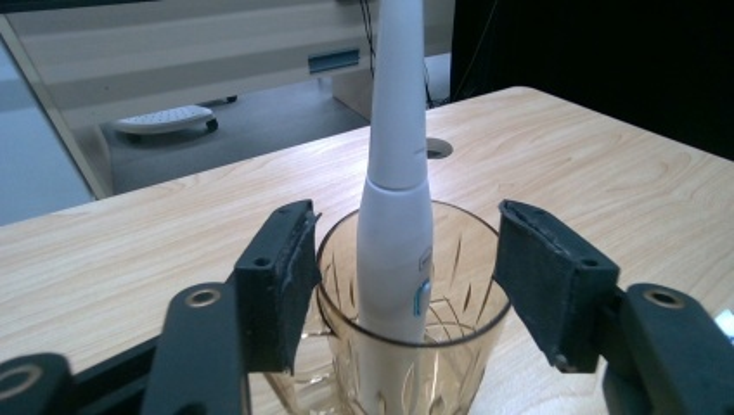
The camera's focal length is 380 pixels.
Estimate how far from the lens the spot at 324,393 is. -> Approx. 20.3 cm.
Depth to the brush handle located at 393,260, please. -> Approx. 11.4 cm.
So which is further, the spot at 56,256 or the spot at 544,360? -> The spot at 56,256.
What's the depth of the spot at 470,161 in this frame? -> Approx. 39.5 cm.
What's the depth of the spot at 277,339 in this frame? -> Approx. 7.4 cm.
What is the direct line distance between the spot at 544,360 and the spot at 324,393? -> Approx. 12.7 cm.
